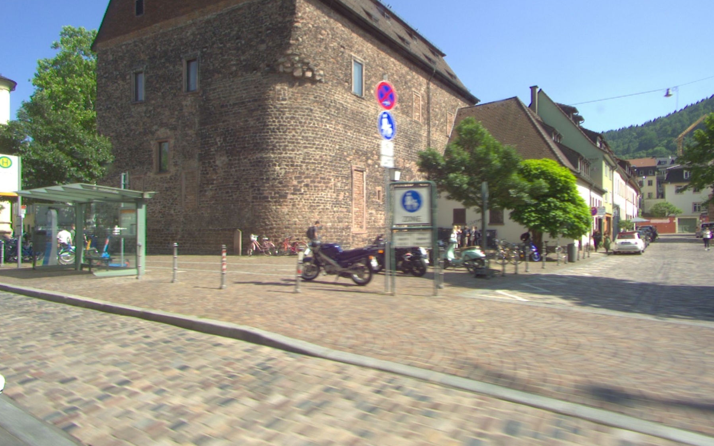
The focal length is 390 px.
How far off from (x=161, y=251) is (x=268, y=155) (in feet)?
32.6

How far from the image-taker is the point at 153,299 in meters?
6.99

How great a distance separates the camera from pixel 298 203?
844 inches

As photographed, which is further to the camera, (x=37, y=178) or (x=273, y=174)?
(x=273, y=174)

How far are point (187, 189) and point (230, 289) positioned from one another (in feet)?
59.2

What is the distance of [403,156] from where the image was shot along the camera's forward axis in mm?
29128

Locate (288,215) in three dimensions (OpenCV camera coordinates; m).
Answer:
(-3.73, -0.41, 21.27)

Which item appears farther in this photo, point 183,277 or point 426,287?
point 183,277

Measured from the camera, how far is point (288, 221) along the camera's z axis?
21.3m

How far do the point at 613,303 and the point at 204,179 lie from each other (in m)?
21.5

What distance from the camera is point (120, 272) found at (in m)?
10.7

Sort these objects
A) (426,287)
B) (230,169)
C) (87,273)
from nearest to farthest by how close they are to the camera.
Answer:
(426,287) → (87,273) → (230,169)

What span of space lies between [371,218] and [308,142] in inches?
265

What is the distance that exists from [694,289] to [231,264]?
1507cm

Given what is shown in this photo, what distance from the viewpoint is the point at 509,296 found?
8112 millimetres

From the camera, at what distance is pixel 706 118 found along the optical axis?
1729 inches

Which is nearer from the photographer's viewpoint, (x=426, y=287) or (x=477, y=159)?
(x=426, y=287)

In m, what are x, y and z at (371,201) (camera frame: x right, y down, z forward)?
(0.93, -1.39, 25.78)

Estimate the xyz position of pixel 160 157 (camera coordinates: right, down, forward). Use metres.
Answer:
(-12.76, -4.09, 25.27)

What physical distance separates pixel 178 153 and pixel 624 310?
2419 centimetres

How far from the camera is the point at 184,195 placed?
2399 centimetres

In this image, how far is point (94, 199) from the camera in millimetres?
12472

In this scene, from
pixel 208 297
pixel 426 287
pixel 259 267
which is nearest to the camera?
pixel 208 297
